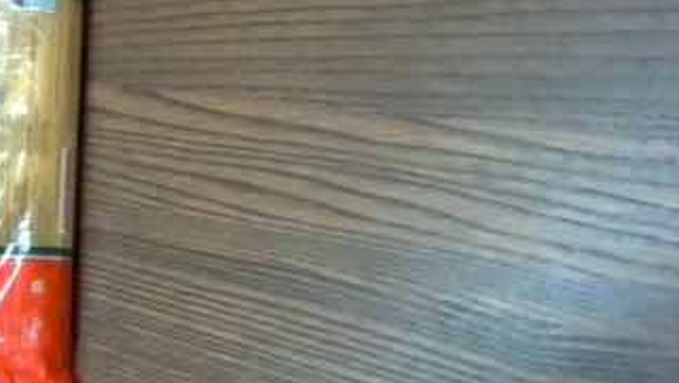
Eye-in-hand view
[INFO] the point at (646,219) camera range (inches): 10.1
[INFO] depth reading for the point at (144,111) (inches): 13.3
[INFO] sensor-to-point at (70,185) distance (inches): 13.0
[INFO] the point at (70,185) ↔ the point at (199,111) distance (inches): 2.9
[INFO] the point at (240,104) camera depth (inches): 12.6
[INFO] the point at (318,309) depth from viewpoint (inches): 11.4
